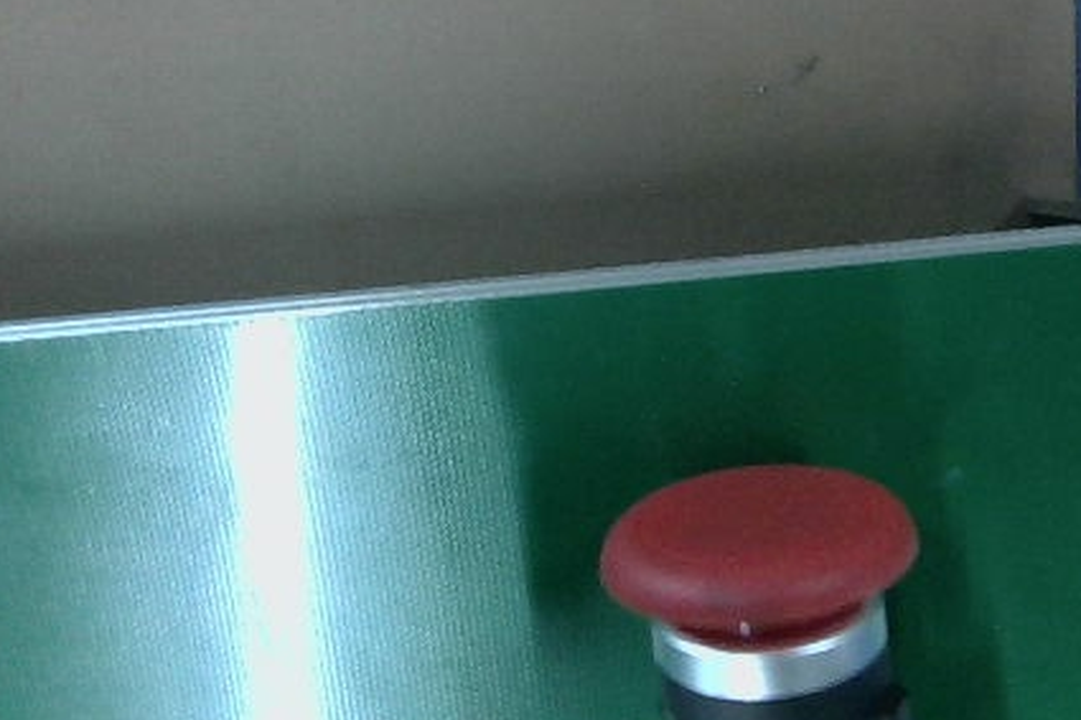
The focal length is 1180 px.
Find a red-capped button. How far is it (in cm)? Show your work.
Position in the image: (766, 555)
Endpoints: (604, 557), (914, 557)
Apparent span = 914 - 604 = 310 px
Actual span ≈ 4.0 cm
Distance = focal length × actual span / apparent span = 1180 × 4.0 / 310 = 15.2 cm
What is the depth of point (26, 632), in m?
0.179
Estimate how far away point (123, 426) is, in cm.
17.2
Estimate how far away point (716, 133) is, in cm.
23.0
